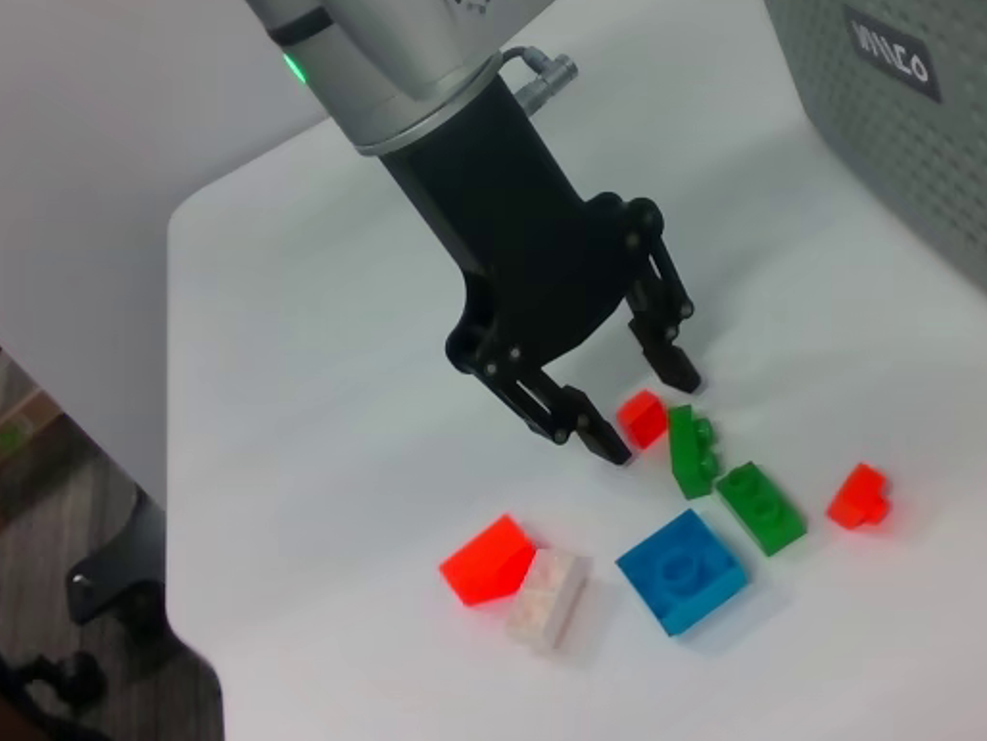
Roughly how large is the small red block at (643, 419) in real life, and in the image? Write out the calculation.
True size: about 1.9 cm
Endpoints: (624, 433), (665, 404)
Size in pixels = sqrt((665 - 624)^2 + (433 - 404)^2) = 50 px
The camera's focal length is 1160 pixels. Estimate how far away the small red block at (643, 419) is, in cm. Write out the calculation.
Distance = focal length * true size / size in pixels = 1160 * 1.9 / 50 = 44.1 cm
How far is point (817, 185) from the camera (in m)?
0.508
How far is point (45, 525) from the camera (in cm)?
187.0
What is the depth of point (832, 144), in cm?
49.8
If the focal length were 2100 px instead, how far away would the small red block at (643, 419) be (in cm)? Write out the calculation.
Distance = focal length * true size / size in pixels = 2100 * 1.9 / 50 = 79.8 cm
